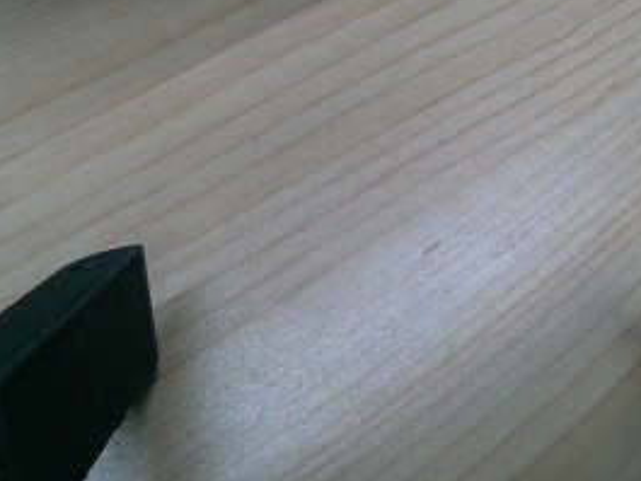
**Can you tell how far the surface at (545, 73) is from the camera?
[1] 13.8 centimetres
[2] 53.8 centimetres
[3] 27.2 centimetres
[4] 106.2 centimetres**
1

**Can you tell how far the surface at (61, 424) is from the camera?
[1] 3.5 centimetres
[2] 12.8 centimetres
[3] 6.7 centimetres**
3

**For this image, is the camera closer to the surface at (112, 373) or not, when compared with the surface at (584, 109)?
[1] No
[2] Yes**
2

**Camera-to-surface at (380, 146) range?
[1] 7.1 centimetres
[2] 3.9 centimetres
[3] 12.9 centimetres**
3

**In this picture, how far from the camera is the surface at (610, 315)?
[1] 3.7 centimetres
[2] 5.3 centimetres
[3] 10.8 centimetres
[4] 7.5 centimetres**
3

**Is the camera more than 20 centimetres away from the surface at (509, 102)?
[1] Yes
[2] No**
2

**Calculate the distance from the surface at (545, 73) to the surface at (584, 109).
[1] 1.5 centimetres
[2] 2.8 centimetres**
1

